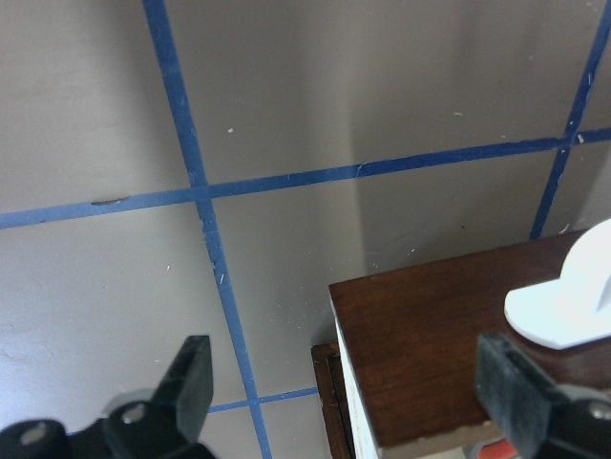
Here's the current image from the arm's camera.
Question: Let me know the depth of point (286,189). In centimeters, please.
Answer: The camera is 27.6 centimeters from point (286,189).

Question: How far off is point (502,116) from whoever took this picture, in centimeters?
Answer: The camera is 26.9 centimeters from point (502,116).

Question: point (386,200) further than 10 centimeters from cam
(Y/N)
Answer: Y.

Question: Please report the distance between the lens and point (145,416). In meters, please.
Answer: Maybe 0.097 meters.

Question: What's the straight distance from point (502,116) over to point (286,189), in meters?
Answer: That's roughly 0.138 meters.

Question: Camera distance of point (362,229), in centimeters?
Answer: Depth: 30.5 centimeters.

